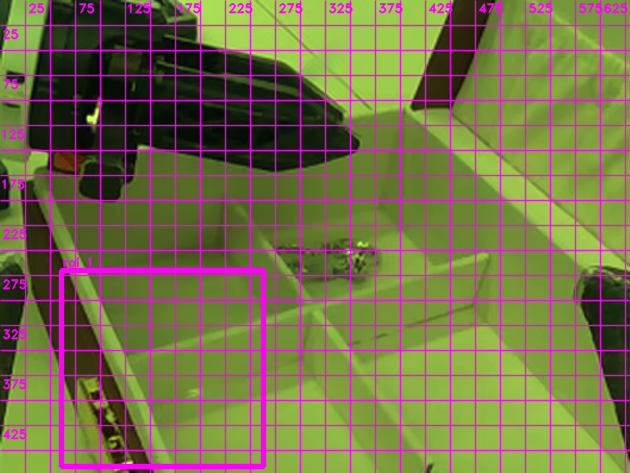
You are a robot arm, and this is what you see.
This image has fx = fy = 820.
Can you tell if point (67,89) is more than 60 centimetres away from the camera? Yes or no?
no

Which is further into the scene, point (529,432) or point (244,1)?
point (244,1)

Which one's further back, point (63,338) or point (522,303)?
point (522,303)

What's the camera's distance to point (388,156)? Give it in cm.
36.5 centimetres

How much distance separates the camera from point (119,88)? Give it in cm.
24.9 centimetres

